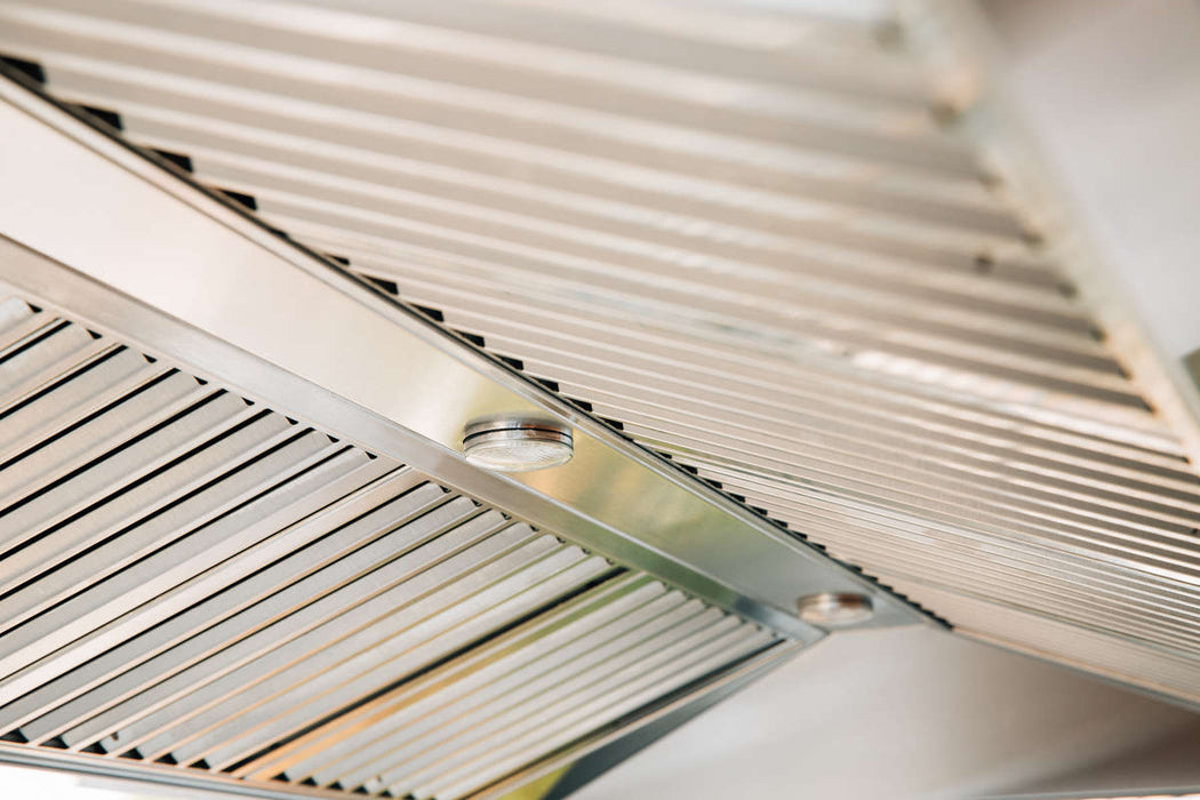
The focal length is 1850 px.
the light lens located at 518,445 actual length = 0.06 metres
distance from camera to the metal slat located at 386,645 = 1.35 metres
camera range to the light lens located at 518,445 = 1.08 metres
